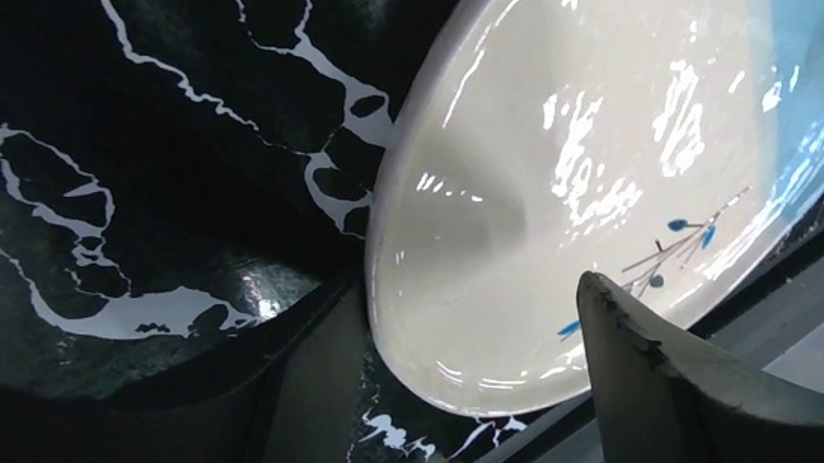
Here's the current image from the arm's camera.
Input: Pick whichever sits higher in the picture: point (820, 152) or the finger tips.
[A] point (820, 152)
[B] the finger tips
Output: [A] point (820, 152)
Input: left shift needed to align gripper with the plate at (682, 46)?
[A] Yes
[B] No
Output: [B] No
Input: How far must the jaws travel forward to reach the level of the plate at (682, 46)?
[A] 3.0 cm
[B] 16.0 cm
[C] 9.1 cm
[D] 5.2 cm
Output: [D] 5.2 cm
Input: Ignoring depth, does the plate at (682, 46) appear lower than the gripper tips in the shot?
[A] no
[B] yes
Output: [A] no
